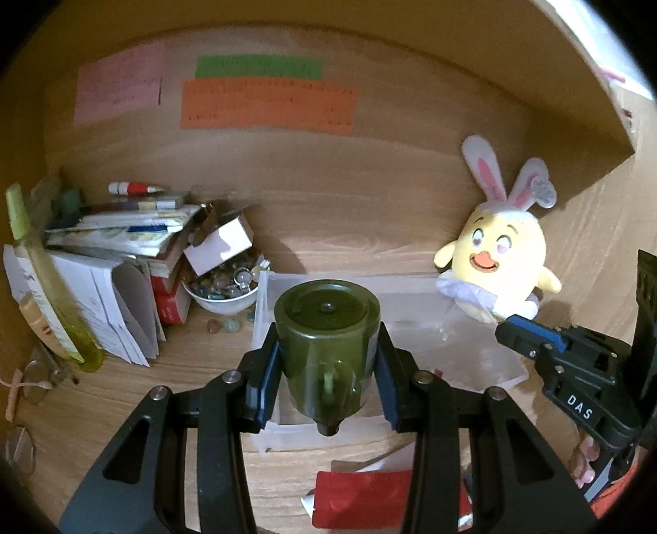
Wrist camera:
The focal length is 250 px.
distance camera to the spot at pixel (262,211) (cm): 31.4
distance camera to the spot at pixel (255,255) (cm): 30.3
distance camera to the spot at pixel (499,227) (cm): 28.3
